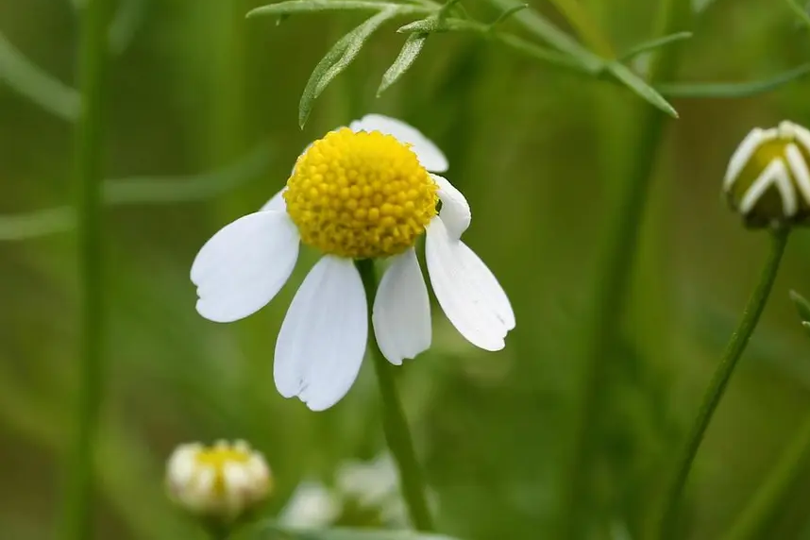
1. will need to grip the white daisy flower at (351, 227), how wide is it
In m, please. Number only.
0.015
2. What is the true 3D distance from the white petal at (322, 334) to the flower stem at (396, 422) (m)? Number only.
0.007
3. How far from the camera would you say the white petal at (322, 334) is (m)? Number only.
0.105
